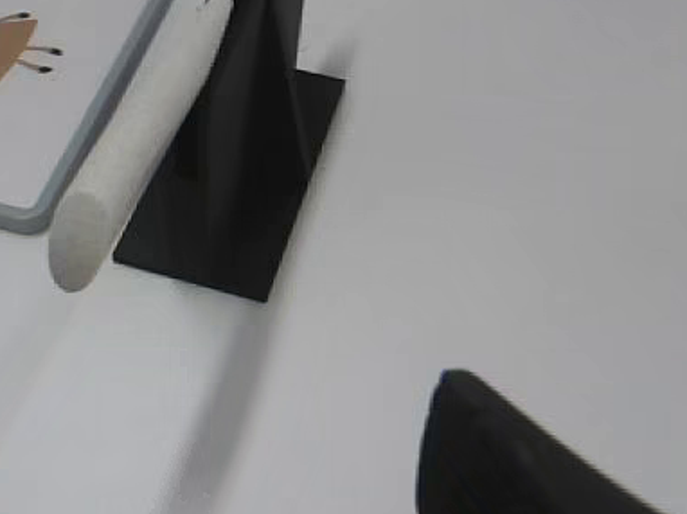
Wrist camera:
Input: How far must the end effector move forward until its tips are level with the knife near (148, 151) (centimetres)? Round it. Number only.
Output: 17
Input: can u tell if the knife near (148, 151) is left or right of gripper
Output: left
